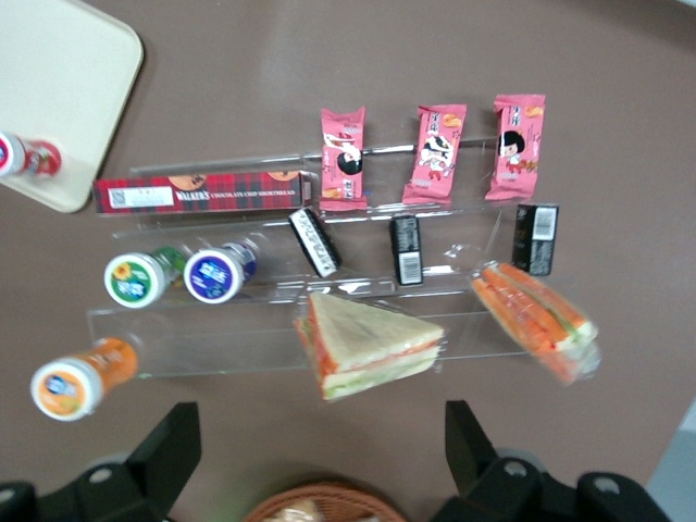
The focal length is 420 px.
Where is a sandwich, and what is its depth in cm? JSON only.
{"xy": [361, 347], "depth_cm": 35.7}
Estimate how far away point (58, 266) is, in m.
0.600
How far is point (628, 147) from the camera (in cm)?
54.9
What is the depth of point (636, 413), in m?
0.600
